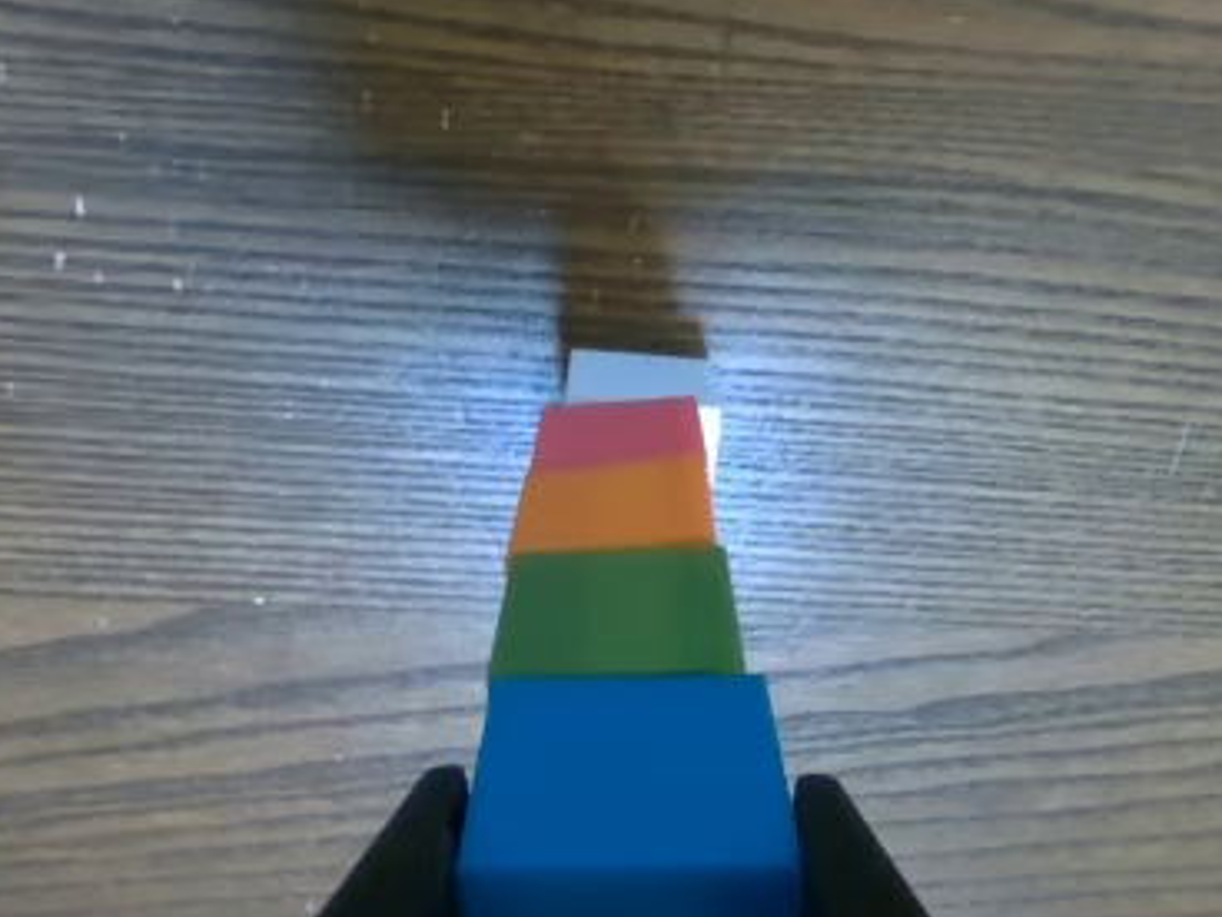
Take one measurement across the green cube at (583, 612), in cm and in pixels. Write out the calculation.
Real size: about 2.4 cm
Endpoints: (502, 614), (731, 610)
Size in the image = sqrt((731 - 502)^2 + (614 - 610)^2) = 229 px
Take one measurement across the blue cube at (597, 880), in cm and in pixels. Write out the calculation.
Real size: about 2.4 cm
Endpoints: (459, 882), (798, 878)
Size in the image = sqrt((798 - 459)^2 + (882 - 878)^2) = 339 px
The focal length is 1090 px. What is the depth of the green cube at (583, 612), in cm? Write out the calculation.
Distance from the camera = focal length * real size / size in the image = 1090 * 2.4 / 229 = 11.4 cm
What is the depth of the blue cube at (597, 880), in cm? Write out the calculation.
Distance from the camera = focal length * real size / size in the image = 1090 * 2.4 / 339 = 7.7 cm
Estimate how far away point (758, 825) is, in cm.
8.3
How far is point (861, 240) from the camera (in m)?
0.19
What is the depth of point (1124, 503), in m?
0.22
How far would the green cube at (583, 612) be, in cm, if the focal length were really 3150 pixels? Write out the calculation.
Distance from the camera = focal length * real size / size in the image = 3150 * 2.4 / 229 = 33.0 cm
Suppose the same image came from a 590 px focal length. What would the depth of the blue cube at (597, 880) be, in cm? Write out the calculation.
Distance from the camera = focal length * real size / size in the image = 590 * 2.4 / 339 = 4.2 cm
